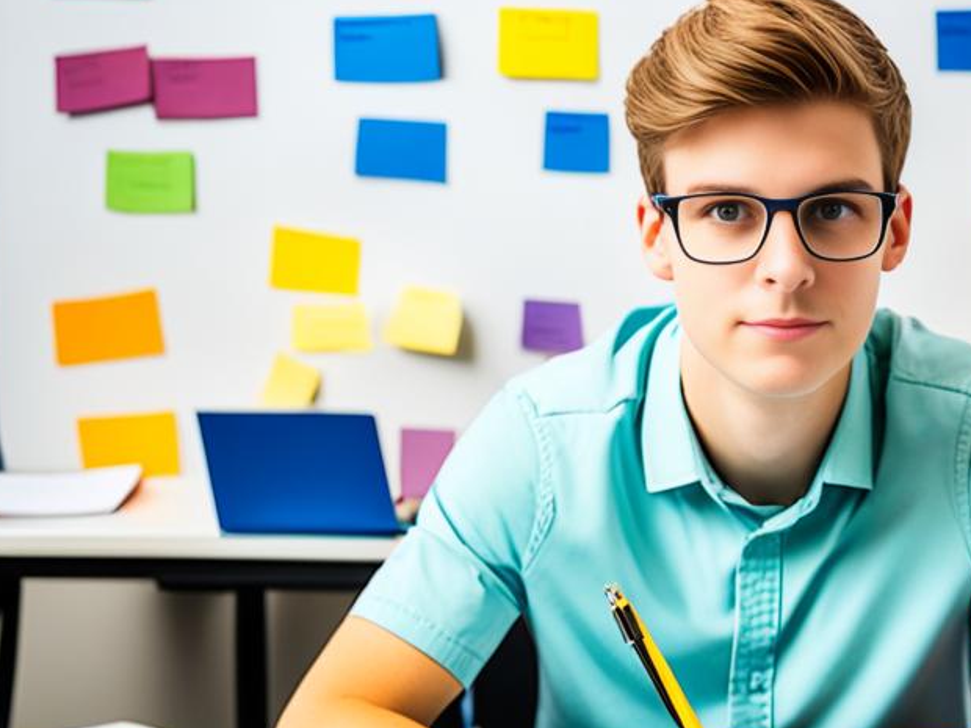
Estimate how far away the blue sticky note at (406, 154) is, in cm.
249.4
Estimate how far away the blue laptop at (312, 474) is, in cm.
200.2
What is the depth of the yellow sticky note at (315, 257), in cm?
252.9
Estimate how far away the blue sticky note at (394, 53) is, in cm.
248.0
